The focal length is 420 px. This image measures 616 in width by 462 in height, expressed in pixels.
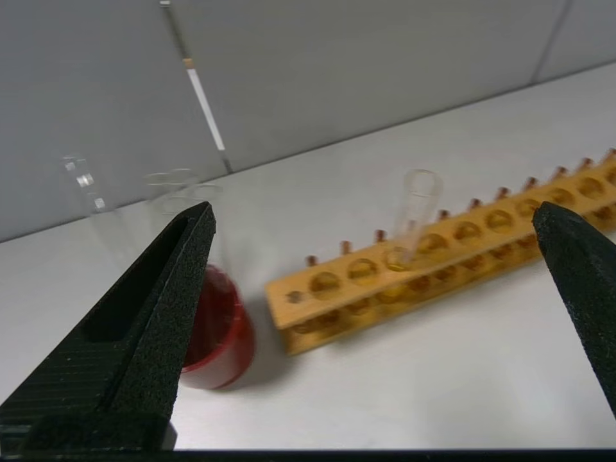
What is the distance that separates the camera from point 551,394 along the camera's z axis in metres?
0.33

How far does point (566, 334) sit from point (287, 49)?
358mm

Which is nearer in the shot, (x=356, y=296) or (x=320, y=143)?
(x=356, y=296)

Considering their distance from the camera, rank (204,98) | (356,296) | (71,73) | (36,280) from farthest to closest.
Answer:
(36,280), (204,98), (71,73), (356,296)

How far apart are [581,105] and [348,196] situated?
0.32 m

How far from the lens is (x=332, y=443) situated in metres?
0.32

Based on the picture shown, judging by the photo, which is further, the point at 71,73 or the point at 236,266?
the point at 236,266

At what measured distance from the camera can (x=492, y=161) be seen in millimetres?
451

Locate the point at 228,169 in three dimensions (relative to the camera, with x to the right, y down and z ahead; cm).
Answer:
(-8.7, -6.9, 47.3)

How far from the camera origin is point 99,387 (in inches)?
2.72

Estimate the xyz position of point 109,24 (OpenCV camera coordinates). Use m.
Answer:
(-0.147, -0.154, 0.318)

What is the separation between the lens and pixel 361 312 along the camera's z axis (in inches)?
14.25

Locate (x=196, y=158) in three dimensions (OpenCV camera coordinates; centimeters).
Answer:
(-11.6, -7.6, 44.4)

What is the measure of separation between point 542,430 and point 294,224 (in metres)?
0.28

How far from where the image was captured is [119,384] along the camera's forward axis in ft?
0.23

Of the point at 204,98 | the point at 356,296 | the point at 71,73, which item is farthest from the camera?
the point at 204,98

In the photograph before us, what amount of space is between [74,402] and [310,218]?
37.2 centimetres

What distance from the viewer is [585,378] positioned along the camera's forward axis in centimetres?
33.1

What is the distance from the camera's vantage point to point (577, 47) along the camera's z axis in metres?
0.48

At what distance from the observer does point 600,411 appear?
316 mm

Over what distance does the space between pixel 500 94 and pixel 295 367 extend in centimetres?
41.3

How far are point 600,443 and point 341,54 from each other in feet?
1.31
